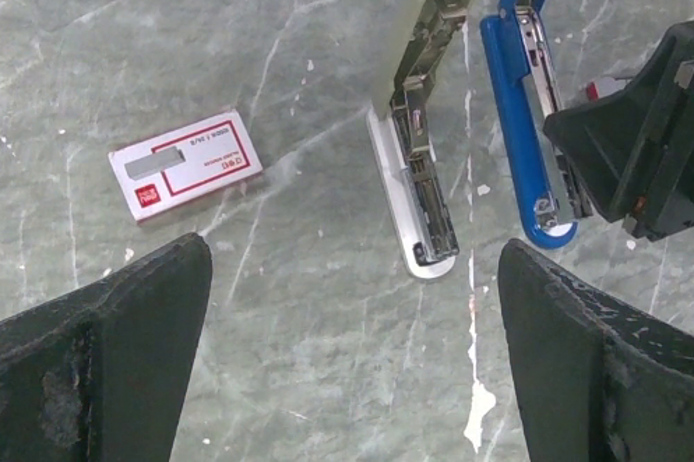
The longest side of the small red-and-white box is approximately 2.6 inches.
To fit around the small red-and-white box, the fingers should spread 1.5 inches.
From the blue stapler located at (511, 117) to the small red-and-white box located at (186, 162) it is 7.8 inches.
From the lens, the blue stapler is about 14.9 inches away.
